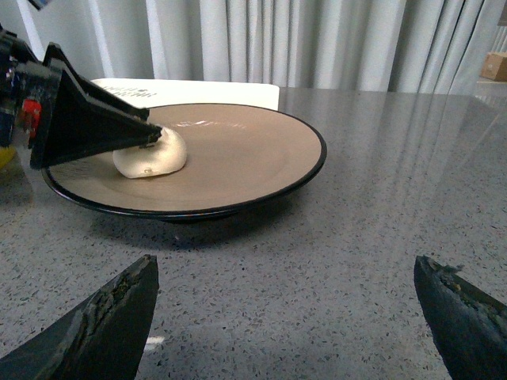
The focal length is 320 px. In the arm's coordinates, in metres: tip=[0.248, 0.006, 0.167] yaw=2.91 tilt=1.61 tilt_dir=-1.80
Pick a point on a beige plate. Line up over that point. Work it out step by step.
Beige plate: at (252, 154)
Going straight down, the gripper lands: below the image
Offset right in the image ≈ -0.011 m
Offset up in the image ≈ 0.208 m
Image right, in the arm's axes = (cos(yaw), sin(yaw)) = (cos(2.91), sin(2.91)) = (-0.973, 0.230)
Image up, in the arm's axes = (-sin(yaw), cos(yaw)) = (-0.230, -0.973)
Move = offset right × image right + offset up × image up = -0.011 × (-0.973, 0.230) + 0.208 × (-0.230, -0.973) = (-0.037, -0.205) m
Goal = tip + move = (0.248, 0.006) + (-0.037, -0.205) = (0.211, -0.199) m
Length of the move = √((-0.037)² + (-0.205)²) = 0.208 m
Lined up to begin with (within 0.02 m)? 0.208 ≥ 0.02, so no
